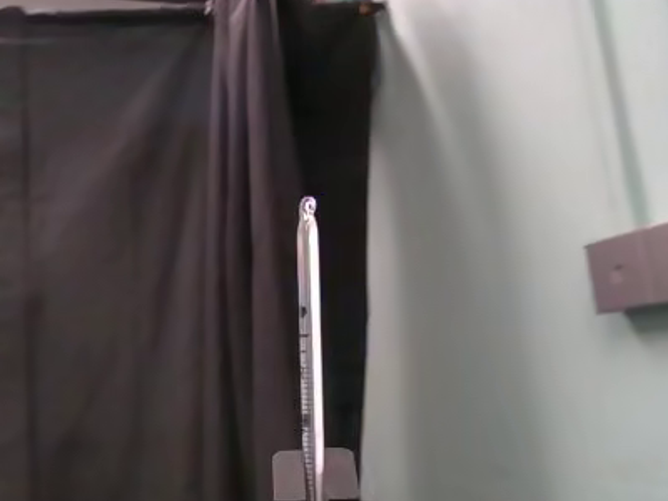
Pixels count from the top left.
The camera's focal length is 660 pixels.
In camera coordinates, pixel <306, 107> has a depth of 130.6 centimeters.
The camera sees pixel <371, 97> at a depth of 141.3 centimeters.
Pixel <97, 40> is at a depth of 127.0 centimeters.
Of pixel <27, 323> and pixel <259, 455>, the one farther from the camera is pixel <27, 323>.
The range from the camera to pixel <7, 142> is 119.5 centimeters.
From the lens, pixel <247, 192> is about 107.6 centimeters away.
